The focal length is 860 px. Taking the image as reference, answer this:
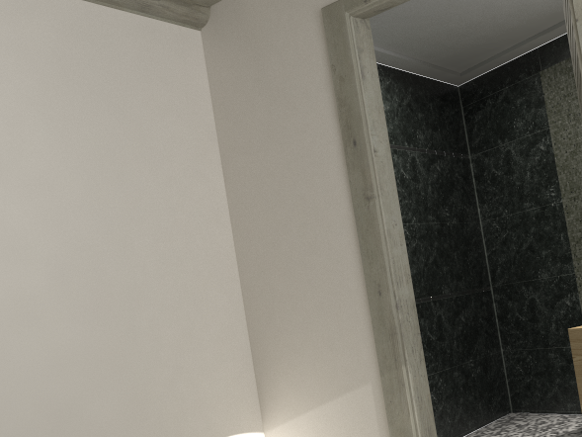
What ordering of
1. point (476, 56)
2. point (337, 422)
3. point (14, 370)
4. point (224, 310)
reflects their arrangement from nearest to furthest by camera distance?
point (14, 370)
point (337, 422)
point (224, 310)
point (476, 56)

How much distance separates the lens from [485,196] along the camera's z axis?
7.06 metres

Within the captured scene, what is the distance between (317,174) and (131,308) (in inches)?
41.6

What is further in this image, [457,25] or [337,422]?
[457,25]

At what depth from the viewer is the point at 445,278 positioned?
6.49m

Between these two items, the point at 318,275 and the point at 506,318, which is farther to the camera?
the point at 506,318

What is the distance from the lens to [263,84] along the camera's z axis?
4.54m

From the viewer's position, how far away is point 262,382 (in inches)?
183

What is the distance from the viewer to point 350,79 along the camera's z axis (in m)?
4.06

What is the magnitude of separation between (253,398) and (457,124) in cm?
343

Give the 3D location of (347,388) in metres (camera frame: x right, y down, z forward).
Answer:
(0.27, 0.82, 4.18)

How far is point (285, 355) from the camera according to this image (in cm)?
451

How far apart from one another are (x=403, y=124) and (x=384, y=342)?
2801 mm

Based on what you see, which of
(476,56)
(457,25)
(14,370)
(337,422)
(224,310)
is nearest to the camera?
(14,370)

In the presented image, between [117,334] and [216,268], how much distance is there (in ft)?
2.40

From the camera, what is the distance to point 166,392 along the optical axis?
4216 millimetres

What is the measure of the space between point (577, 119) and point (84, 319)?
3750 millimetres

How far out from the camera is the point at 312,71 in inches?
168

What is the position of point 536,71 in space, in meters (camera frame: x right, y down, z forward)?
(1.83, -1.12, 6.37)

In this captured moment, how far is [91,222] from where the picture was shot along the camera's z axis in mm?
4091

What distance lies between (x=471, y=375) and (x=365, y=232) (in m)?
2.96

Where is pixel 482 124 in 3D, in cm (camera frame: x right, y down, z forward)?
(156, -79, 701)
